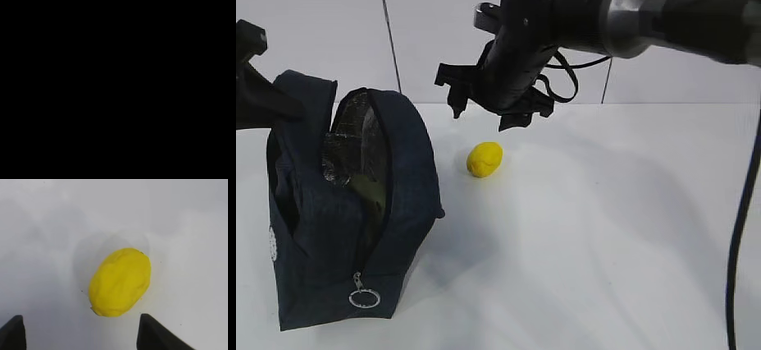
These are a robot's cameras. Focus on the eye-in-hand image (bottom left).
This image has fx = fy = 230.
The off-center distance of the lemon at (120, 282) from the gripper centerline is 1.4 in right.
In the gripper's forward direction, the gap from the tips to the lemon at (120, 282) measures 3.1 in.
